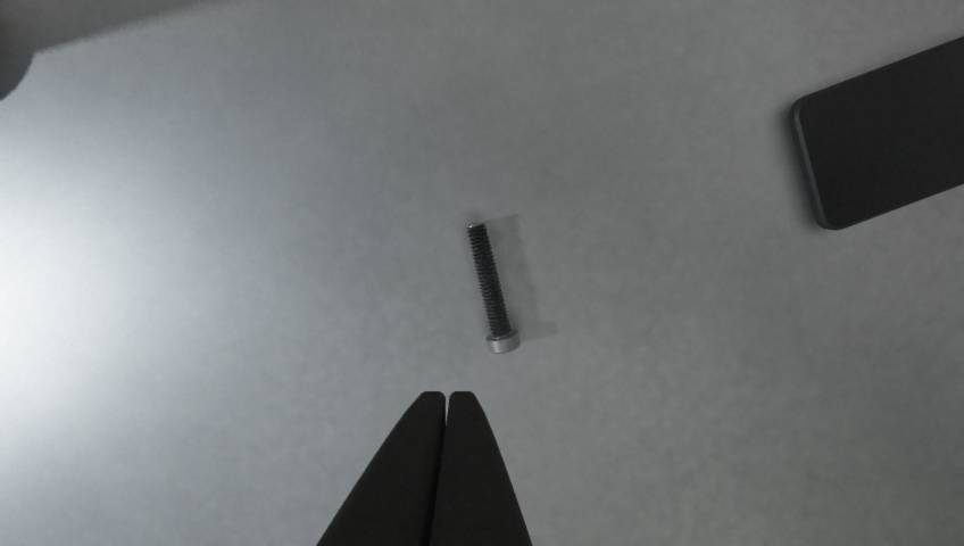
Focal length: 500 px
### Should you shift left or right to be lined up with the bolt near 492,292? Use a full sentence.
To reach the bolt near 492,292, the hand has to go right.

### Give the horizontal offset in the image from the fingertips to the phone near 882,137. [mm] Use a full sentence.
Measured left/right from the fingertips, the phone near 882,137 sits 232 millimeters right.

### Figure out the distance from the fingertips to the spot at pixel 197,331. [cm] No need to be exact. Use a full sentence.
The distance from the fingertips to the spot at pixel 197,331 is 21 centimeters.

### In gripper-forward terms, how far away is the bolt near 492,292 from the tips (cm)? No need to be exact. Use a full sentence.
The bolt near 492,292 lies ahead of the gripper tips, along the gripper axis, by 14 centimeters.

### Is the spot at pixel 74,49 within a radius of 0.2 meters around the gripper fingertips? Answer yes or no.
No

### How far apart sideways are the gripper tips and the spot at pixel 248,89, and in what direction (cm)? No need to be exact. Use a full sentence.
Taken left-right from the claw, the spot at pixel 248,89 is located 11 centimeters left.

